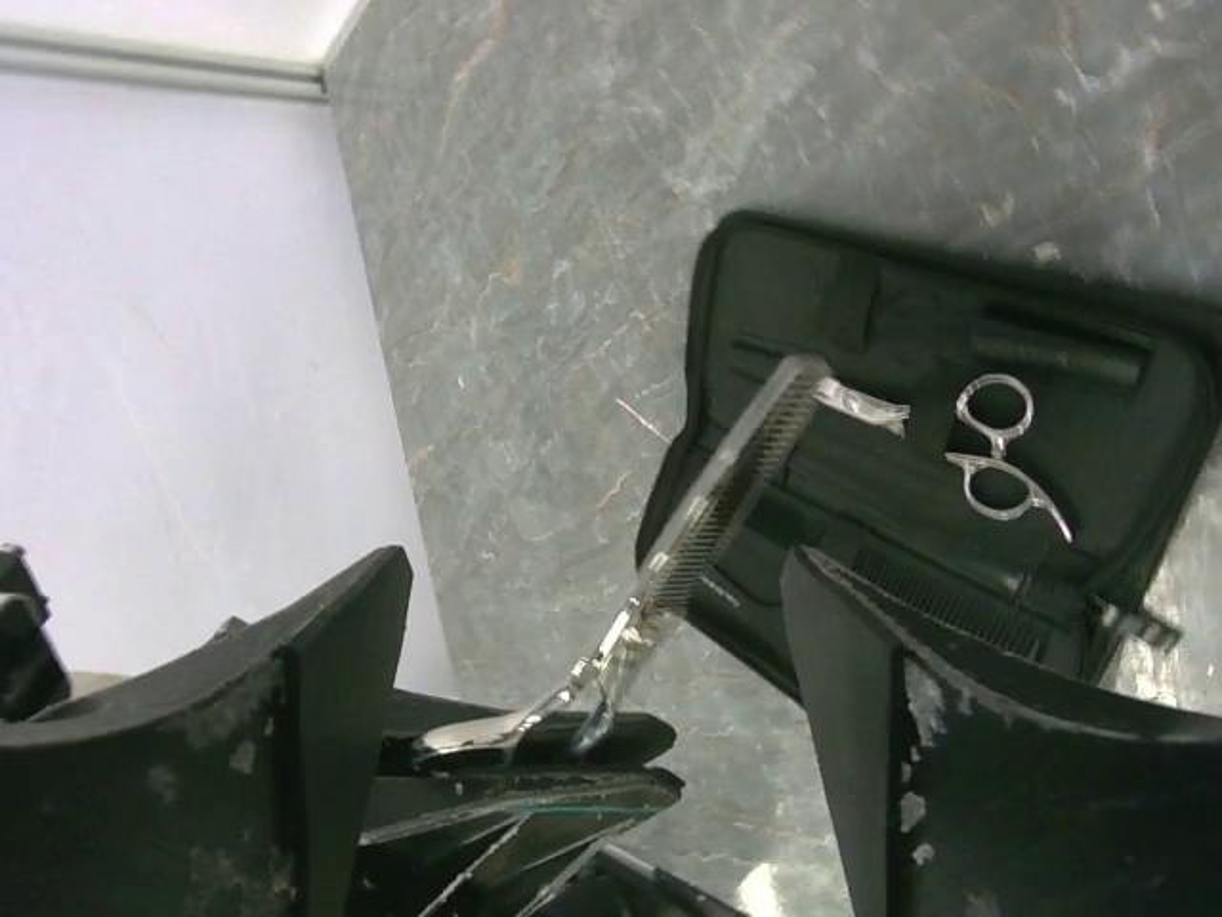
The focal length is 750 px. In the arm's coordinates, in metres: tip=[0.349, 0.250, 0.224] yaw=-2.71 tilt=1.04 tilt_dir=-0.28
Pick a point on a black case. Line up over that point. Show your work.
Black case: at (1117, 363)
Where the gripper would land: (1032, 429)
Gap right in the image ≈ 0.024 m
Gap up in the image ≈ 0.026 m
Image right, in the arm's axes = (cos(yaw), sin(yaw)) = (cos(-2.71), sin(-2.71)) = (-0.908, -0.418)
Image up, in the arm's axes = (-sin(yaw), cos(yaw)) = (0.418, -0.908)
Move = gap right × image right + gap up × image up = 0.024 × (-0.908, -0.418) + 0.026 × (0.418, -0.908) = (-0.011, -0.034) m
Target = tip + move = (0.349, 0.250) + (-0.011, -0.034) = (0.338, 0.216) m
Length of the move = √((-0.011)² + (-0.034)²) = 0.036 m
Lined up before the move (within 0.02 m)? 0.036 ≥ 0.02, so no
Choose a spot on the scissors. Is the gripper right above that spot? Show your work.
Scissors: at (867, 409)
Where the gripper would land: (1032, 429)
Gap right in the image ≈ -0.068 m
Gap up in the image ≈ -0.004 m
Image right, in the arm's axes = (cos(yaw), sin(yaw)) = (cos(-2.71), sin(-2.71)) = (-0.908, -0.418)
Image up, in the arm's axes = (-sin(yaw), cos(yaw)) = (0.418, -0.908)
Move = gap right × image right + gap up × image up = -0.068 × (-0.908, -0.418) + (-0.004) × (0.418, -0.908) = (0.060, 0.032) m
Target = tip + move = (0.349, 0.250) + (0.060, 0.032) = (0.409, 0.282) m
Length of the move = √(0.060² + 0.032²) = 0.068 m
Lined up (within 0.02 m)? 0.068 ≥ 0.02, so no
